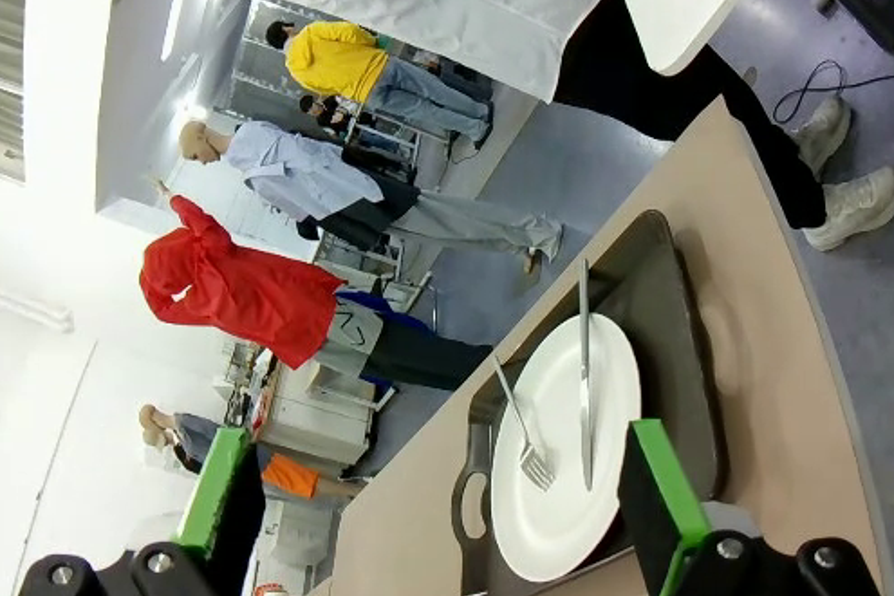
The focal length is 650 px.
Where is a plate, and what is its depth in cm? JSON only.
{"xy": [549, 530], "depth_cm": 56.7}
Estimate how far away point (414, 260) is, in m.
4.33
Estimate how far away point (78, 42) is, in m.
3.54
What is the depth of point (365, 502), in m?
1.21
